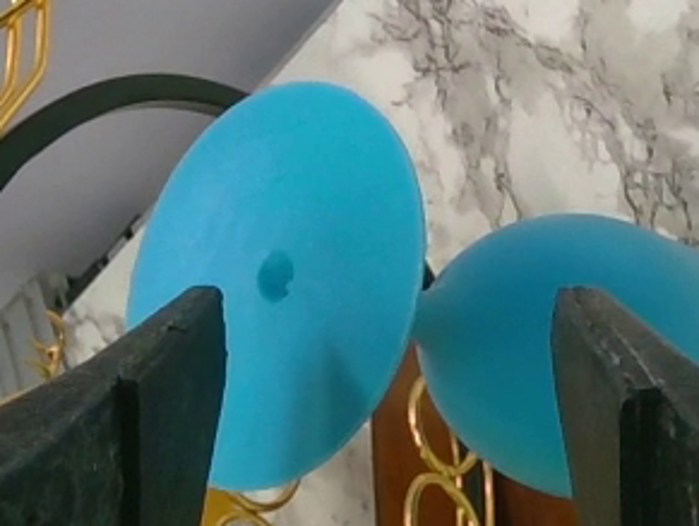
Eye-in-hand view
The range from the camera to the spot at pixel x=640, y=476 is 9.4 centimeters.
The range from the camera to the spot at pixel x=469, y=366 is 22.3 centimeters.
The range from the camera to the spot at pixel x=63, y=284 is 72.2 centimeters.
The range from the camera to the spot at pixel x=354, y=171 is 16.8 centimeters.
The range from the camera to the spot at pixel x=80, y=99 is 29.5 centimeters.
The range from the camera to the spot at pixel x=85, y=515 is 9.0 centimeters.
